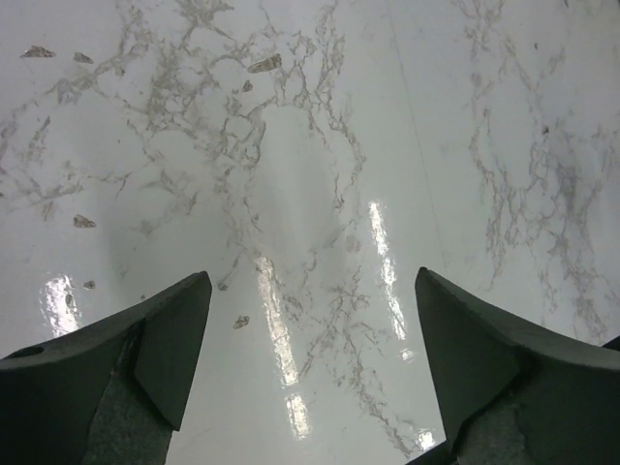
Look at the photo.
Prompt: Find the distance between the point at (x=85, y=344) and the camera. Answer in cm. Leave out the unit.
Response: 8

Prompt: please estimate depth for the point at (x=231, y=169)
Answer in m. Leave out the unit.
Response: 0.24

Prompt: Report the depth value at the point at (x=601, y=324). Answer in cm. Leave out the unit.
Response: 39

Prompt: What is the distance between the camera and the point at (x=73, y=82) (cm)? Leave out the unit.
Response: 20

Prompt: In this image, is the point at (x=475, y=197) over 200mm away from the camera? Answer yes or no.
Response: Yes

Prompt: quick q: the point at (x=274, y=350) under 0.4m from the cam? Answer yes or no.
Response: Yes

